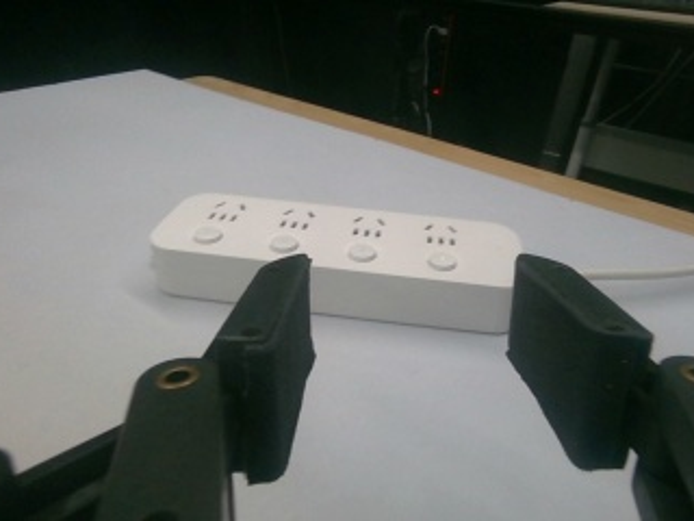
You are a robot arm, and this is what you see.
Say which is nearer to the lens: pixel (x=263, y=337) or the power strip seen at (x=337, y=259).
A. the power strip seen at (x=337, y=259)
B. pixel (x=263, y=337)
B.
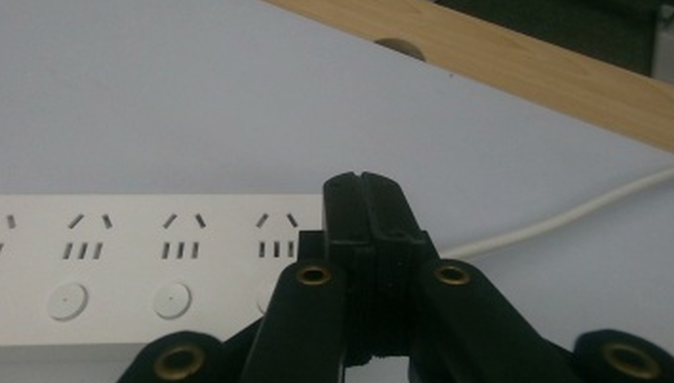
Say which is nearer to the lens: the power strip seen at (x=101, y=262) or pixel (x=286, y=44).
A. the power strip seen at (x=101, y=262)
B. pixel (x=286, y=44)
A.
